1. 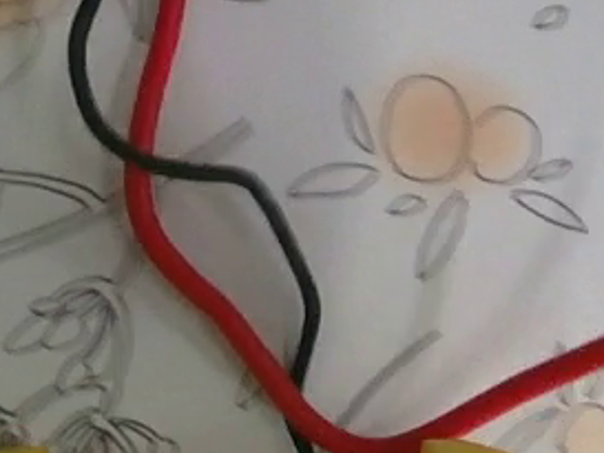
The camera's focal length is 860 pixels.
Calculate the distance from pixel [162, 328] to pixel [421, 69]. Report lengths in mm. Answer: About 43 mm.
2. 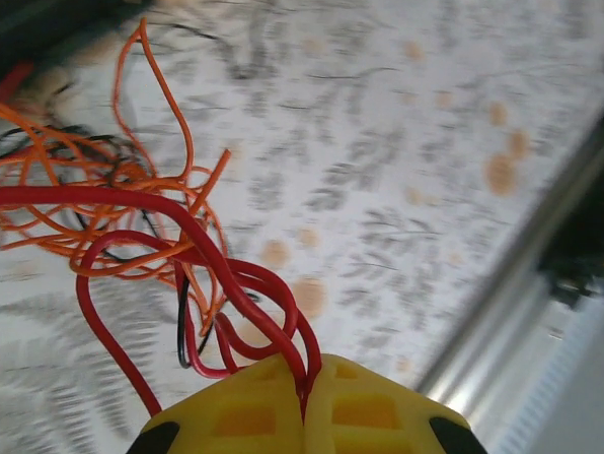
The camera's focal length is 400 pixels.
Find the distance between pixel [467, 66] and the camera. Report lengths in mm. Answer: About 345 mm.
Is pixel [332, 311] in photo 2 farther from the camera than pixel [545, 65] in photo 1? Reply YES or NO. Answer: YES.
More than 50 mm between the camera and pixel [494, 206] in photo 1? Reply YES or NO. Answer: YES.
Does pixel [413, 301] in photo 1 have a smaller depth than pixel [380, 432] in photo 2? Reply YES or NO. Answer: NO.
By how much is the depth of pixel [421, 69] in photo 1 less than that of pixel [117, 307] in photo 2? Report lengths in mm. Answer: 109 mm.
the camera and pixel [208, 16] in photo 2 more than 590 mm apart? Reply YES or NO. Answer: NO.
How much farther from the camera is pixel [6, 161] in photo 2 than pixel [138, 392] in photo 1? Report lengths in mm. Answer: 94 mm.
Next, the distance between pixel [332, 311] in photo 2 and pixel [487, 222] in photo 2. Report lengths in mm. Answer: About 173 mm.
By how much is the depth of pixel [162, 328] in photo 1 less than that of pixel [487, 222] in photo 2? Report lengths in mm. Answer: 253 mm.
